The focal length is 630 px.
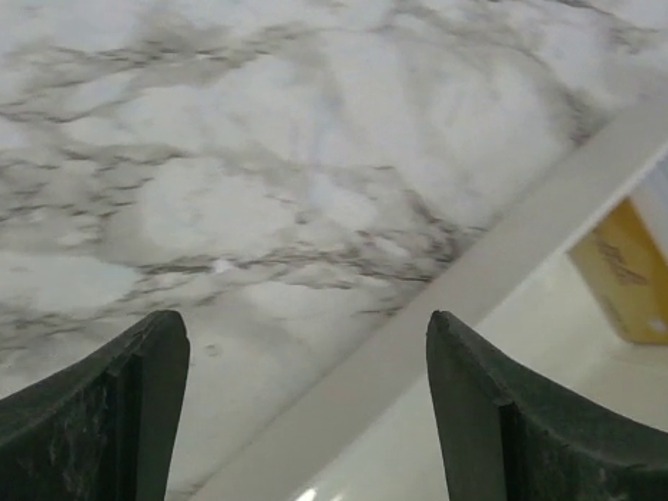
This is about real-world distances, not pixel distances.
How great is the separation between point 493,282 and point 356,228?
0.068 m

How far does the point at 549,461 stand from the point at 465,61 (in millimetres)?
270

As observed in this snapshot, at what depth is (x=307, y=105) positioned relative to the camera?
11.21 inches

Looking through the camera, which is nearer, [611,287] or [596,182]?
[596,182]

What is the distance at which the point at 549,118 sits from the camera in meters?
0.319

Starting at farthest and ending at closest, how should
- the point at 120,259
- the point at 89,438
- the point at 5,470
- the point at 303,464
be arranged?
the point at 120,259 > the point at 303,464 > the point at 89,438 > the point at 5,470

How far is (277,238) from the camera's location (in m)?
0.281

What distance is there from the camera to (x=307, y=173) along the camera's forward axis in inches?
11.20

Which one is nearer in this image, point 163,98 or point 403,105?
point 163,98

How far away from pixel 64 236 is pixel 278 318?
97 mm

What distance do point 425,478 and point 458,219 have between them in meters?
0.125

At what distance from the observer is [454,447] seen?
114 millimetres

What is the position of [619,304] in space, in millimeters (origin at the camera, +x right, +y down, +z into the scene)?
(145, 27, 318)

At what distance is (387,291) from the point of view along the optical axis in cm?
29.5

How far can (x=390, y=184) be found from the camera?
0.295 metres

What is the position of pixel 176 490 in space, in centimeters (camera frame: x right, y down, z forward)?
(-6.8, 10.3, 26.8)

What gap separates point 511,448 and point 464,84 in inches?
10.02

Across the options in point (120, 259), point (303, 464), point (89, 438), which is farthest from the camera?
point (120, 259)

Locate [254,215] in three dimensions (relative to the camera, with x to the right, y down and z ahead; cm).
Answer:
(-3.6, -1.6, 27.8)

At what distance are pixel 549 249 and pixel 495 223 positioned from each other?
2.49 inches

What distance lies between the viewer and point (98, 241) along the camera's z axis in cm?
26.0

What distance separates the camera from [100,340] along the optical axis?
10.25 inches

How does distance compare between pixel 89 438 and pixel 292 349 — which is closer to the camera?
pixel 89 438
